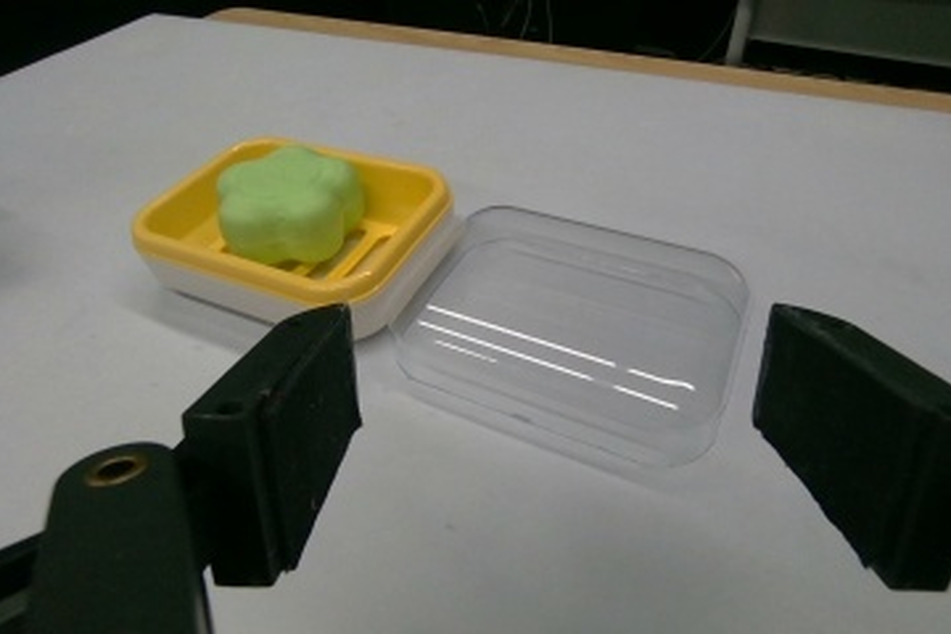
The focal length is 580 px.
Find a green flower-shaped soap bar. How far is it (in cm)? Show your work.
Location: (291, 191)
Edges: (220, 204), (363, 204)
Apparent size = 363 − 220 = 143 px
True size ≈ 6.0 cm
Depth = focal length × true size ÷ apparent size = 580 × 6.0 ÷ 143 = 24.3 cm
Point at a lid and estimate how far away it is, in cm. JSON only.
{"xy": [566, 326], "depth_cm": 24.3}
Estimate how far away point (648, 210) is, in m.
0.299
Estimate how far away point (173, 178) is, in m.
0.346
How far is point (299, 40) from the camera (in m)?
0.493
